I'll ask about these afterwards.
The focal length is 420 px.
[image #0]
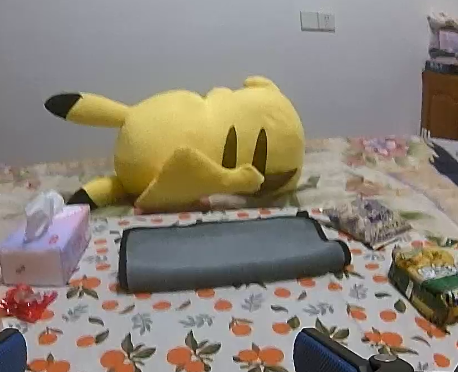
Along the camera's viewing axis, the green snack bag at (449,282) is 43.2 cm out.
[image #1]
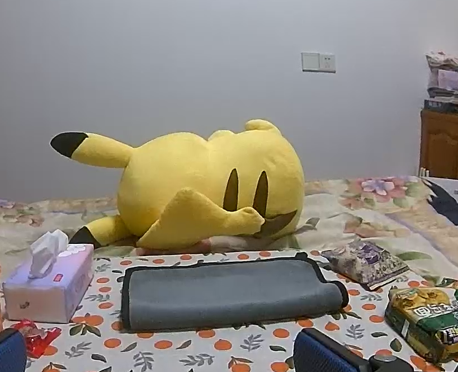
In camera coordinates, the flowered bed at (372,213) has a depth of 104.2 cm.
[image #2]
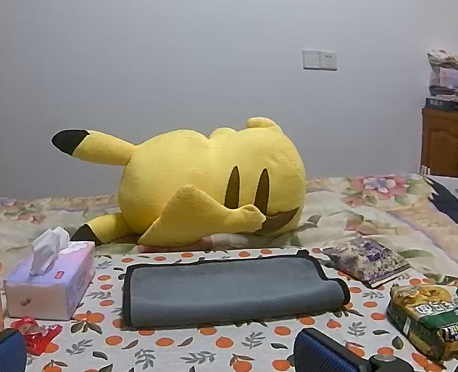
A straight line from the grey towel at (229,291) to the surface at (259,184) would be 29.7 cm long.
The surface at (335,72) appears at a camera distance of 190.8 cm.
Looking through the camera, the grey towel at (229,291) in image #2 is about 56.3 cm away.
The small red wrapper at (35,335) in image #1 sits 42.9 cm from the camera.
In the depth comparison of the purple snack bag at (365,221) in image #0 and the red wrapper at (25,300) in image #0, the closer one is the red wrapper.
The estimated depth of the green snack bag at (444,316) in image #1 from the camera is 44.4 cm.
